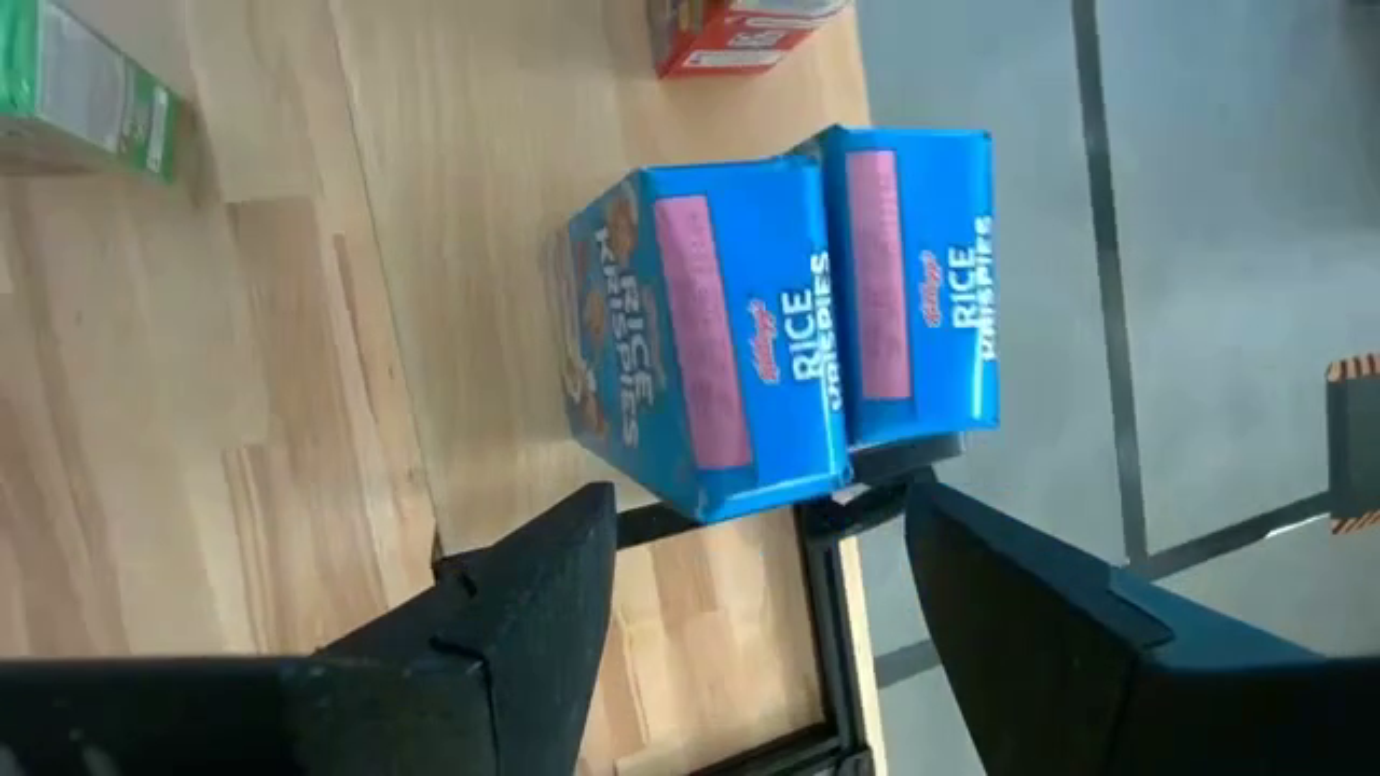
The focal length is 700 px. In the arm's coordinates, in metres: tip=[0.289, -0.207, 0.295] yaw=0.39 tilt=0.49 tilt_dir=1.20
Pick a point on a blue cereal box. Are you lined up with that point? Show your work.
Blue cereal box: at (701, 378)
Spot straight below the gripper: (699, 480)
Offset right in the picture ≈ 0.001 m
Offset up in the picture ≈ 0.020 m
Picture right, in the arm's axes = (cos(yaw), sin(yaw)) = (cos(0.39), sin(0.39)) = (0.925, 0.380)
Picture up, in the arm's axes = (-sin(yaw), cos(yaw)) = (-0.380, 0.925)
Move = offset right × picture right + offset up × picture up = 0.001 × (0.925, 0.380) + 0.020 × (-0.380, 0.925) = (-0.007, 0.019) m
New position = tip + move = (0.289, -0.207) + (-0.007, 0.019) = (0.282, -0.188) m
Length of the move = √((-0.007)² + 0.019²) = 0.02025 m
Lined up (within 0.02 m)? 0.02025 ≥ 0.02, so no
